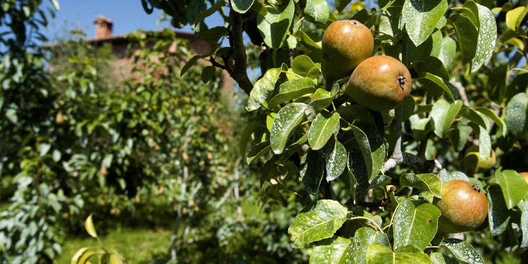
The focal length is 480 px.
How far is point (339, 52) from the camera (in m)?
0.529
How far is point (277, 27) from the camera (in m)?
0.641
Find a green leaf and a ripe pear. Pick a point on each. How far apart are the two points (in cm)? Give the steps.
Green leaf: at (317, 222), depth ≈ 54.2 cm
Ripe pear: at (379, 83), depth ≈ 48.5 cm
Difference across the image ≈ 16.0 cm
Depth difference = 54.2 - 48.5 = 5.7 cm
Total distance = sqrt(difference across the image^2 + depth difference^2) = sqrt(16.0^2 + 5.7^2) = 17.0 cm
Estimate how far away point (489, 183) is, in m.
0.767
